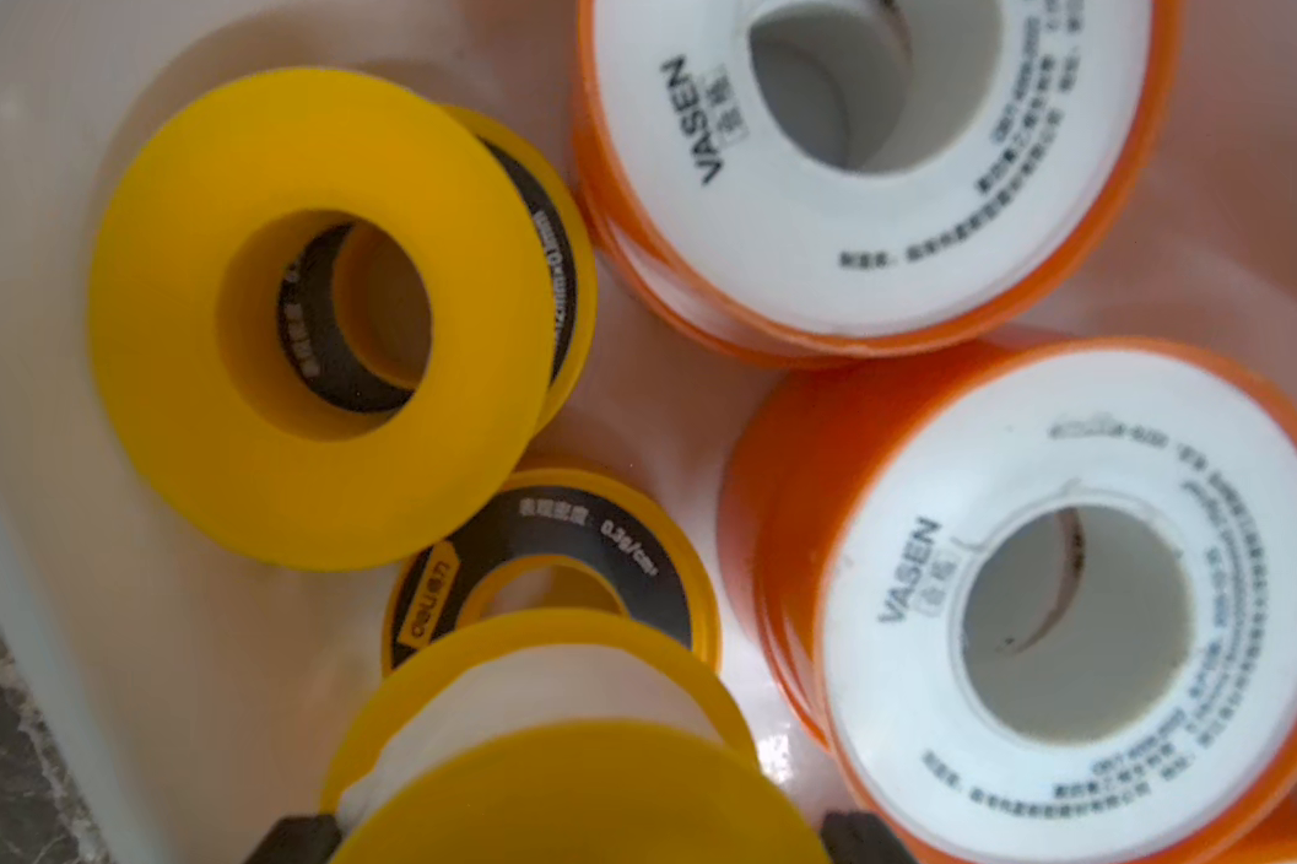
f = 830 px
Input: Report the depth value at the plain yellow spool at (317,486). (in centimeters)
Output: 10.5
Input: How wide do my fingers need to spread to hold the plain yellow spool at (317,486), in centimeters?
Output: 5.7
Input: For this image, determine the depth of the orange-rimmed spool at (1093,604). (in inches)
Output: 4.7
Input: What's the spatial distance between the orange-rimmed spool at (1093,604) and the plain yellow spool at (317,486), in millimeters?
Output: 110
